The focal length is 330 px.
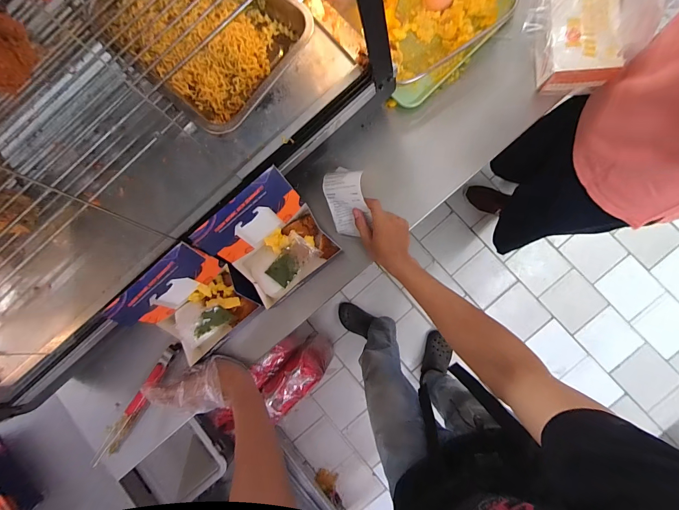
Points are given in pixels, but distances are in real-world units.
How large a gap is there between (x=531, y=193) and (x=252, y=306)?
0.90m

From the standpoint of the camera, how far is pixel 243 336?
67.7 cm

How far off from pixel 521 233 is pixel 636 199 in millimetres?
460

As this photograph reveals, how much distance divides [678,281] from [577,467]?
1671 mm

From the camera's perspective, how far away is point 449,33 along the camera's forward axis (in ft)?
2.09

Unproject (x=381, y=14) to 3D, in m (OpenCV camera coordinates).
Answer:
(0.056, -0.319, 0.435)

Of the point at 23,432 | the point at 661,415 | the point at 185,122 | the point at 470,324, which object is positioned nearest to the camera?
the point at 470,324

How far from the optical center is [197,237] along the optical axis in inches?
20.81

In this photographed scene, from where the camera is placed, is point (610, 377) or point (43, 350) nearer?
point (43, 350)

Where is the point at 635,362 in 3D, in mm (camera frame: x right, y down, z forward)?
(1266, 460, 1399)

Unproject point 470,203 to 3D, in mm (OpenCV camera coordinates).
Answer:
(587, -233, 1467)

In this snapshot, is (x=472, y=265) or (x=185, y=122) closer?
(x=185, y=122)

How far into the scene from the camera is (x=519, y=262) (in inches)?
56.87

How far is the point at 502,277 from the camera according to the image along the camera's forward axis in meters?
1.45

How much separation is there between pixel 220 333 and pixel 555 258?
4.656ft

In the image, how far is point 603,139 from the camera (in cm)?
60.8

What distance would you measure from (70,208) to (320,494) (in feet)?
5.04

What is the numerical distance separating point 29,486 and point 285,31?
41.87 inches

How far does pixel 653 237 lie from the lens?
1.39 meters

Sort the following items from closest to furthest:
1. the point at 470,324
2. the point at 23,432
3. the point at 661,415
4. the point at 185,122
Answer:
1. the point at 470,324
2. the point at 185,122
3. the point at 23,432
4. the point at 661,415

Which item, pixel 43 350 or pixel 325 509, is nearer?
pixel 43 350

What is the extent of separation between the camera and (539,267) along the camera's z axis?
4.723ft

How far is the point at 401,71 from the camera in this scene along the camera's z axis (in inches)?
25.15
